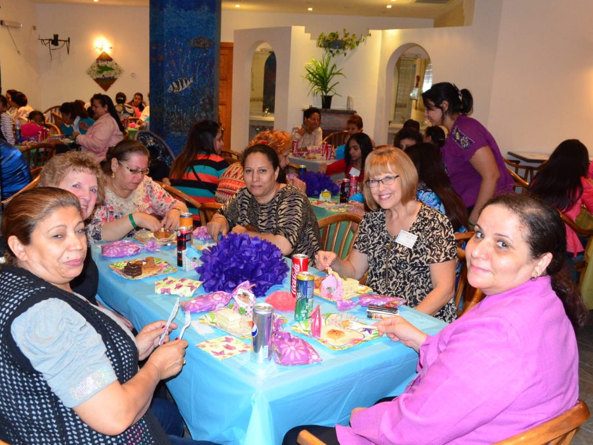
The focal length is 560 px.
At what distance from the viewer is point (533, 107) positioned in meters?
8.54

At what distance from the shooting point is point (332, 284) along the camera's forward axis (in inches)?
95.8

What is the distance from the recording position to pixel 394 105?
1562 cm

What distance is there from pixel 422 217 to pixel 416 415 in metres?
1.35

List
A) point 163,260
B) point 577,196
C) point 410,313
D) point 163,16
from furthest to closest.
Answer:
1. point 163,16
2. point 577,196
3. point 163,260
4. point 410,313

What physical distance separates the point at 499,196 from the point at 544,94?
7.70 metres

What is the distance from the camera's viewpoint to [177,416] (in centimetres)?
215

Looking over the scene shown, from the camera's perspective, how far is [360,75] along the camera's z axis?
11152 millimetres

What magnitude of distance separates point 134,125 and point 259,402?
32.4ft

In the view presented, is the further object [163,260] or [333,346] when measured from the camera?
[163,260]

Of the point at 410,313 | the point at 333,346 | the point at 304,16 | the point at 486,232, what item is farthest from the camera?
the point at 304,16

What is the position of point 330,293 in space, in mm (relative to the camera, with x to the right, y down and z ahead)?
(147, 311, 2446)

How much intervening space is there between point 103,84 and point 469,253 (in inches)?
538

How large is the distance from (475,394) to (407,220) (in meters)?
1.39

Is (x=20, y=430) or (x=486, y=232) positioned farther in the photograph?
(x=486, y=232)

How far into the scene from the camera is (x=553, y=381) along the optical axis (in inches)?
57.3

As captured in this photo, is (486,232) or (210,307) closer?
(486,232)

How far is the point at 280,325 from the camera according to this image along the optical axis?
208 cm

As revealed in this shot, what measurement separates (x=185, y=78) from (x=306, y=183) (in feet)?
9.68

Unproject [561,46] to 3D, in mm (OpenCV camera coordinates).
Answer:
(3877, -2576, 8326)

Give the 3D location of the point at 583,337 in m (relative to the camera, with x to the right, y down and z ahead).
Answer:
(2.16, 0.87, 4.27)

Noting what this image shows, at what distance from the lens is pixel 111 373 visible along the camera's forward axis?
1414 mm

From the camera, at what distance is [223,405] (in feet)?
5.93
